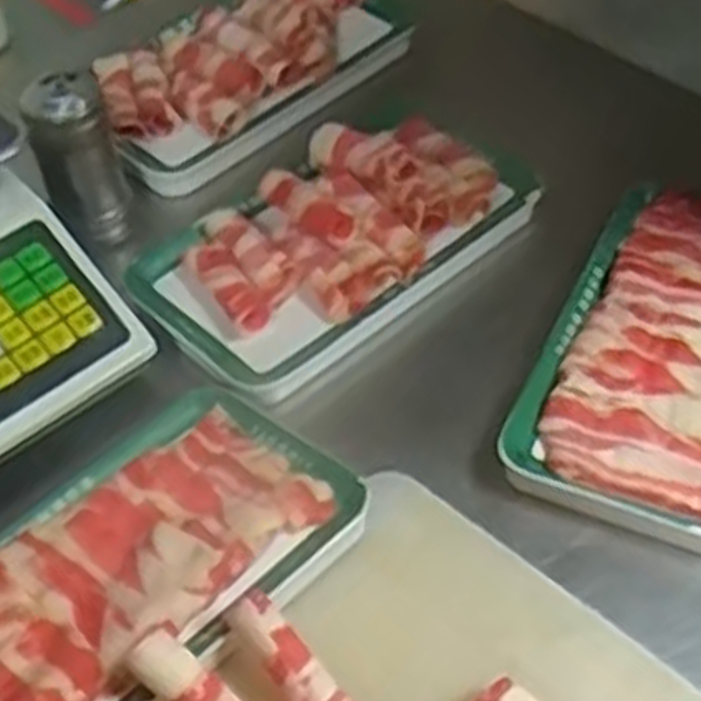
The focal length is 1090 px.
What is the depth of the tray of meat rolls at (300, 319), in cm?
65.3
